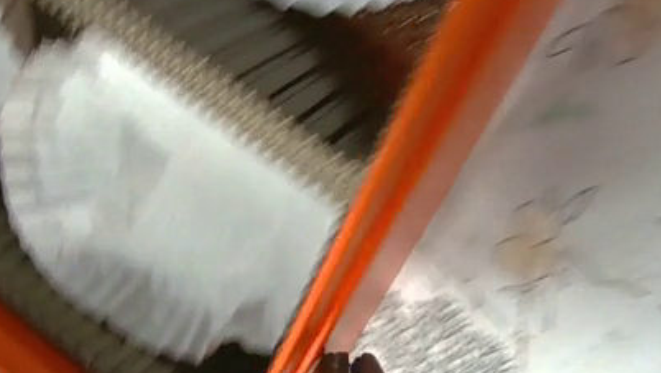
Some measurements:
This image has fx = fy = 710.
[request] Depth to the surface at x=615, y=275, please. (Unit: millimeters)
[reply] I'd estimate 146 mm.
[request] what is distance of the surface at x=222, y=38 to the camera
(Unit: millimeters)
[reply] Maybe 154 mm.
[request] Locate an orange wall with one point.
[reply] x=443, y=135
